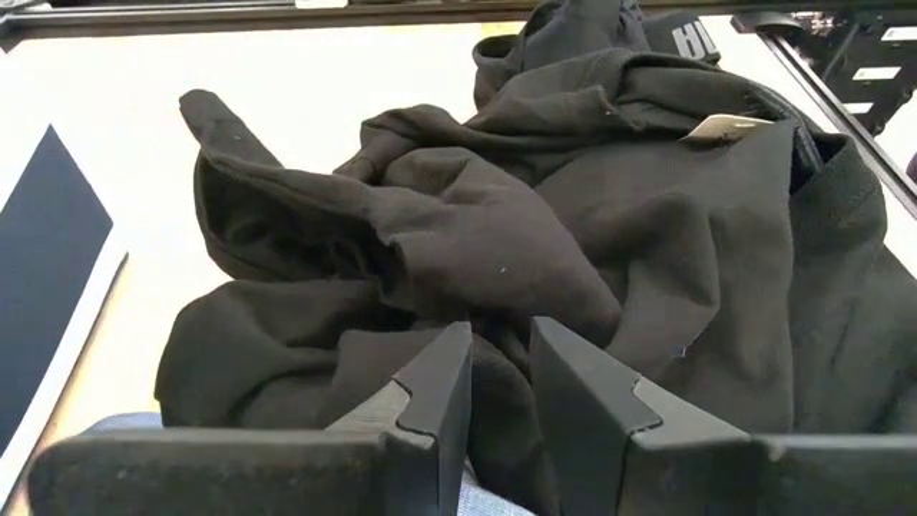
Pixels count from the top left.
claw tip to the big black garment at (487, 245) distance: 4 centimetres.
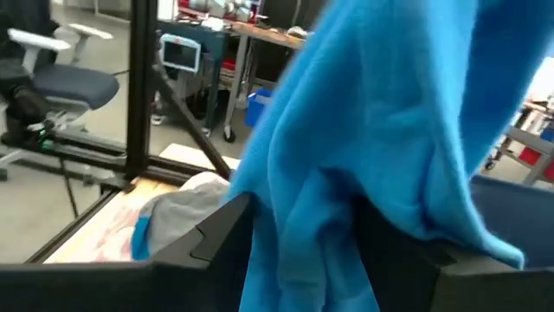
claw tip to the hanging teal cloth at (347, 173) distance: 3 centimetres.
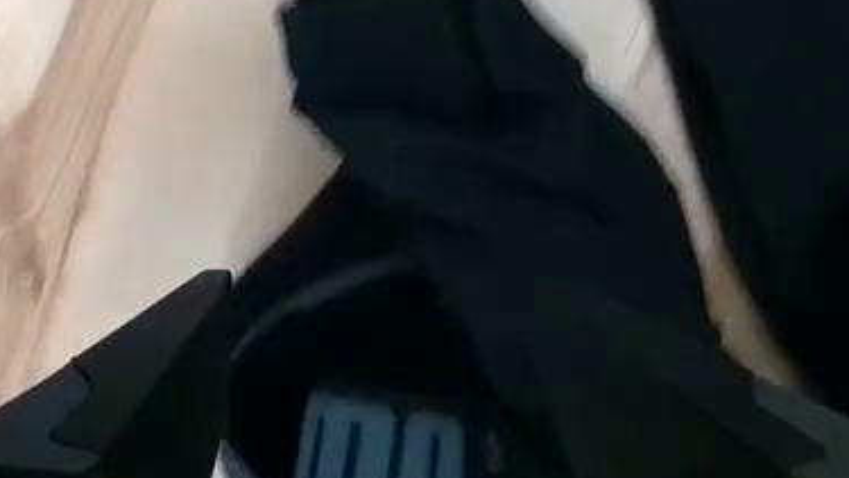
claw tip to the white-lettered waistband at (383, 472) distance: 5 centimetres.
